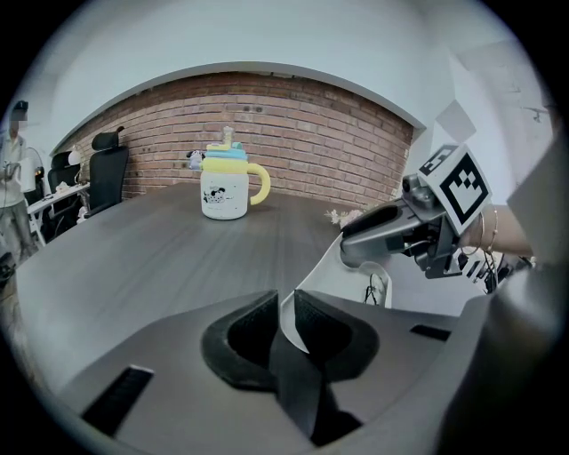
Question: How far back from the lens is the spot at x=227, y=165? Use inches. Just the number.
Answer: 10.1

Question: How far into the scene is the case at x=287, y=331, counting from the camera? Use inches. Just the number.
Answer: 4.6

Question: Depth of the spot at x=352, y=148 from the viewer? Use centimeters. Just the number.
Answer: 70.9

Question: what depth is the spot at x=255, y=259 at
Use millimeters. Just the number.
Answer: 202

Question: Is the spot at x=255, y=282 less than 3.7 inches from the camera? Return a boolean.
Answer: false

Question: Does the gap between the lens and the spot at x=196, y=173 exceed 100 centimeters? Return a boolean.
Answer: false

